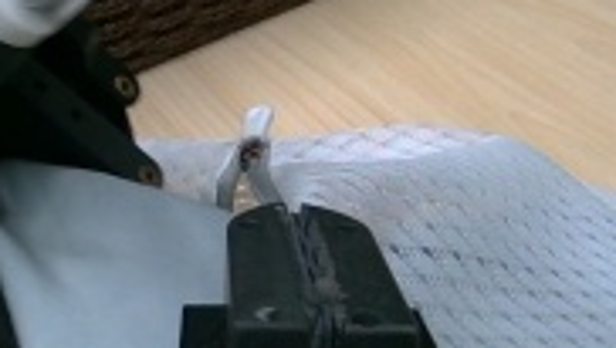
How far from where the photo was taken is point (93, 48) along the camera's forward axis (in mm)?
161

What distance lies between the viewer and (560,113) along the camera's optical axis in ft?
1.150

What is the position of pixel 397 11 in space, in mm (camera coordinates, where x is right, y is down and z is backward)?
(47, -87, -411)

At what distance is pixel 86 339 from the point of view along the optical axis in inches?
5.10

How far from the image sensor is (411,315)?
0.332 ft

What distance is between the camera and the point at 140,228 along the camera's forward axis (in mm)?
146

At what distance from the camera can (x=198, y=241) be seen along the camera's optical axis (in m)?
0.150

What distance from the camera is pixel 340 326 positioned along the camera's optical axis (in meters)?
0.097

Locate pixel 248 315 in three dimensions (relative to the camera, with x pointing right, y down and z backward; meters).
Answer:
(-0.008, 0.019, -0.098)

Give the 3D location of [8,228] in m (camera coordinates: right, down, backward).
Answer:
(-0.059, 0.011, -0.139)

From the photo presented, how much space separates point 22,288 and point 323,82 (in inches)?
9.97

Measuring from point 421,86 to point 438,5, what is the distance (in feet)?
0.240

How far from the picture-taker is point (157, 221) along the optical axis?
0.149m

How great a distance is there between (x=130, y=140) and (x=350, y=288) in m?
0.078

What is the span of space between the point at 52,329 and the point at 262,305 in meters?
0.050

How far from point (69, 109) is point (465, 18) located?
0.295 meters

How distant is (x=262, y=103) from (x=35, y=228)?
0.223 m

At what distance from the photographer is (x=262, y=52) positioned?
38.5 centimetres
